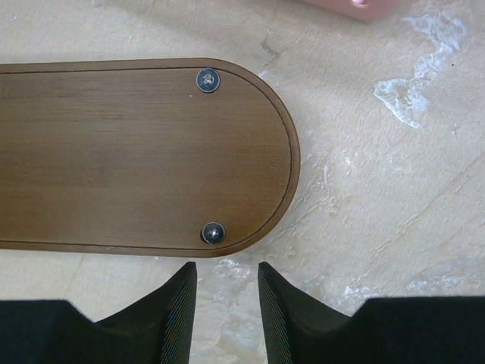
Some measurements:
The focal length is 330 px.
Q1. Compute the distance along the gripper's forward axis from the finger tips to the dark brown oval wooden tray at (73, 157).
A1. 6.3 cm ahead.

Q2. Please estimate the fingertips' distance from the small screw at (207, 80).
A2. Around 9.4 cm, I'd say.

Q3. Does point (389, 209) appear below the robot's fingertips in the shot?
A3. No.

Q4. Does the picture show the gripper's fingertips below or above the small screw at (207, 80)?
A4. The gripper's fingertips appear below the small screw at (207, 80) in the picture.

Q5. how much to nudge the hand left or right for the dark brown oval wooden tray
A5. 8.6 cm left, more or less.

